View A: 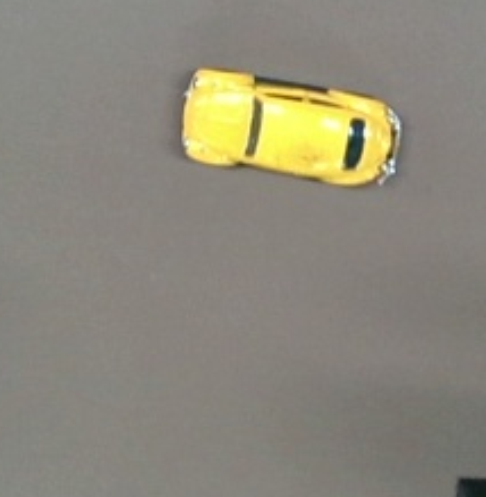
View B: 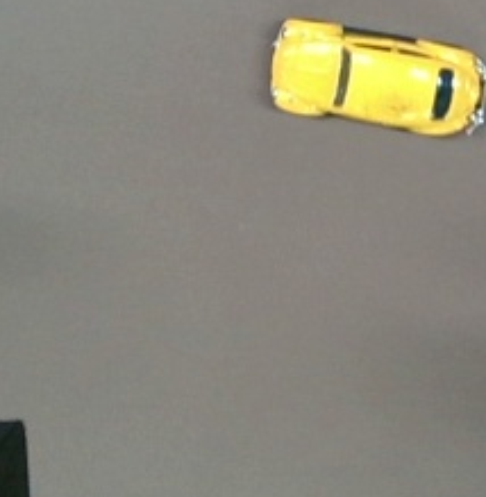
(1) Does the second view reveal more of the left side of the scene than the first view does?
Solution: yes
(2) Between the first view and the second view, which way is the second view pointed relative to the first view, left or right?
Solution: left
